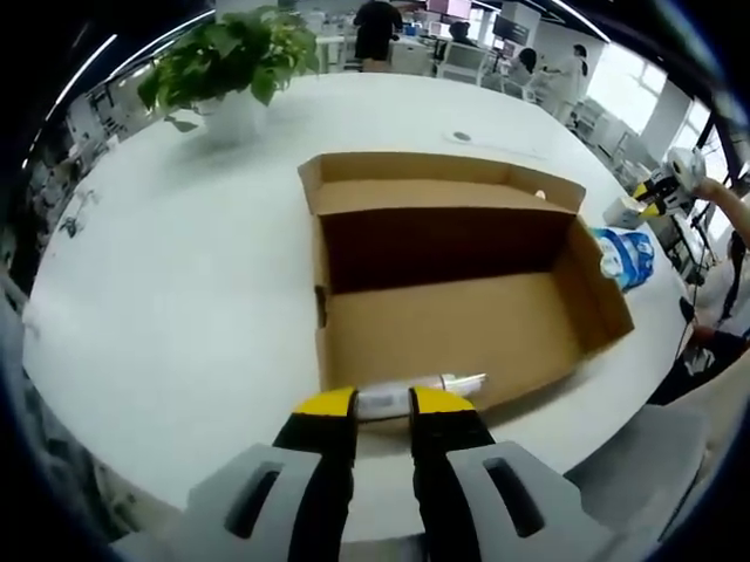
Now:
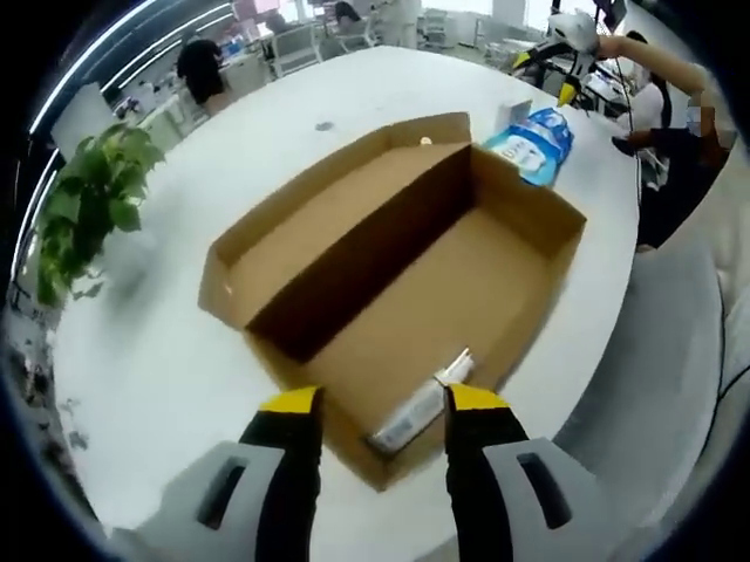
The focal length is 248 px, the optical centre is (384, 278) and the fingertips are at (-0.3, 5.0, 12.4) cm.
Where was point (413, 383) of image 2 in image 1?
[417, 371]
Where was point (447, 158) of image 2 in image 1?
[553, 211]
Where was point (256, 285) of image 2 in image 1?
[343, 199]
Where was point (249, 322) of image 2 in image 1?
[325, 214]
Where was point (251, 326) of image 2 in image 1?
[325, 219]
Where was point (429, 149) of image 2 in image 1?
[540, 201]
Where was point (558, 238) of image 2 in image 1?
[602, 338]
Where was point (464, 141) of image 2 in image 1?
[572, 210]
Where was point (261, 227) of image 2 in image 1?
[369, 171]
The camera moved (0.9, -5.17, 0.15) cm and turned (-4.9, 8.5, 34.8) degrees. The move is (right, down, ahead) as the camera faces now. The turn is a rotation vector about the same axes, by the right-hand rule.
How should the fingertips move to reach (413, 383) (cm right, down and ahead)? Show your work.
Match in image 1: (417, 371)
Lens distortion: small
Corrected for the turn = (417, 371) rotated by (4.9, -8.5, -34.8) degrees = (421, 324)
Disparity in y = 324 − 383 = -59 px
Pixels from centre = 324 − 278 = 46 px
Depth = (focal length × move down − pixels from centre × move ahead) ÷ disparity = (248 × (-5.17) − 46 × 0.15) ÷ (-59) = (-1282.16 − 6.9) ÷ (-59) = -1289.06 ÷ (-59) = 21.8 cm
Right of the camera ≈ 2.7 cm
Down from the camera ≈ 9.9 cm
Offset = (right, down, depth) − fingertips = (2.7, 9.9, 21.8) − (-0.3, 5.0, 12.4) = (3.0, 4.9, 9.4) cm
Is that point where the fingertips would close? no
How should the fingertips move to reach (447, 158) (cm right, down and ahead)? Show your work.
Match in image 1: (553, 211)
Lens distortion: too large to triangulate
Depth by eye ≈ 22.3 cm
Right of the camera ≈ 6.3 cm
Down from the camera ≈ -12.1 cm
Offset = (right, down, depth) − fingertips = (6.3, -12.1, 22.3) − (-0.3, 5.0, 12.4) = (6.6, -17.1, 9.9) cm
Is that point where the fingertips would close? no
